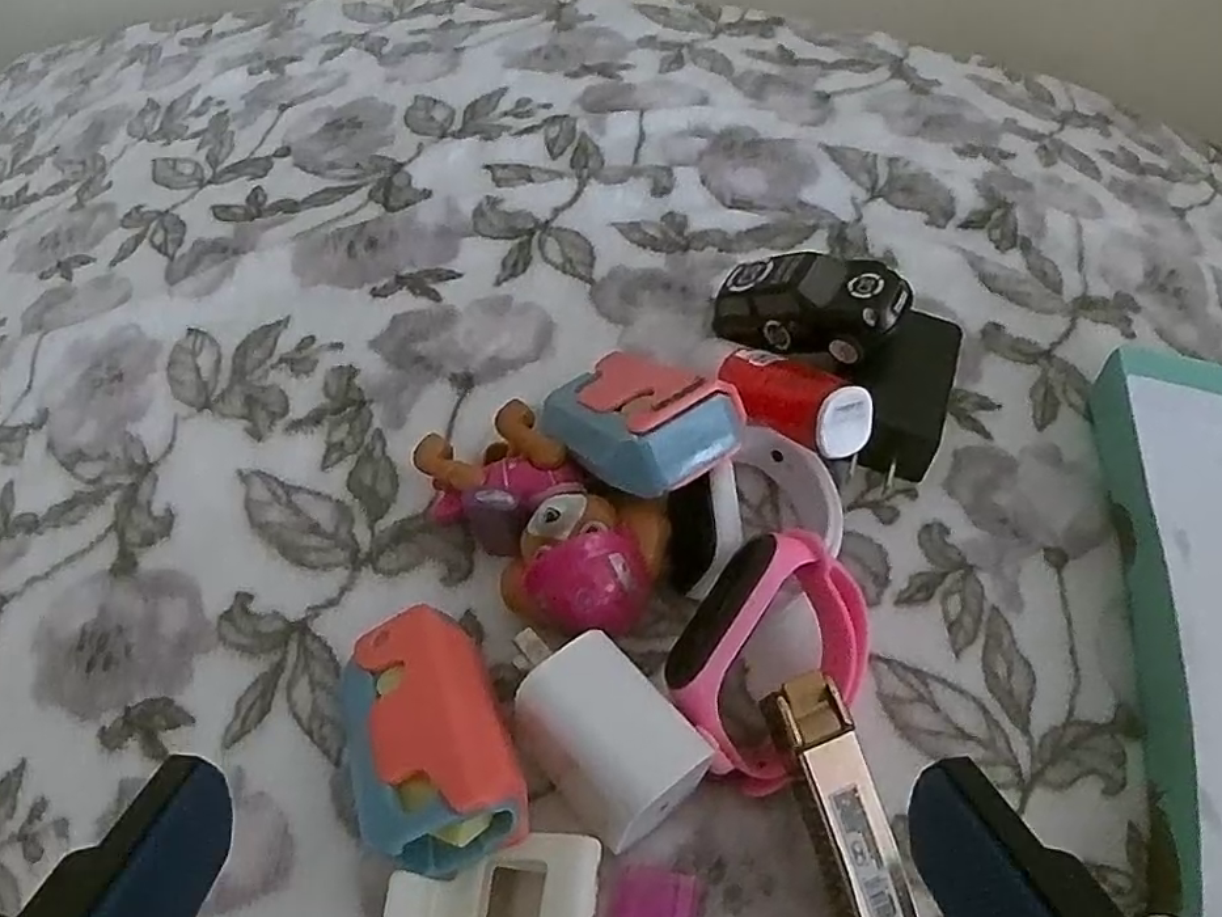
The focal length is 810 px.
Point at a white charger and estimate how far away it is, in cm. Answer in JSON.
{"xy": [616, 735], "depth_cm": 17.7}
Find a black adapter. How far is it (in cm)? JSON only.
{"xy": [913, 394], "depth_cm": 23.8}
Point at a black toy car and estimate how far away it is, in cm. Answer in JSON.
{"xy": [812, 303], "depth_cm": 24.1}
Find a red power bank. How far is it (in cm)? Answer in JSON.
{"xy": [799, 401], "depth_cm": 21.6}
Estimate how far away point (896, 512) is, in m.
0.25
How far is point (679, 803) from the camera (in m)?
0.21
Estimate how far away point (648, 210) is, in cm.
32.3
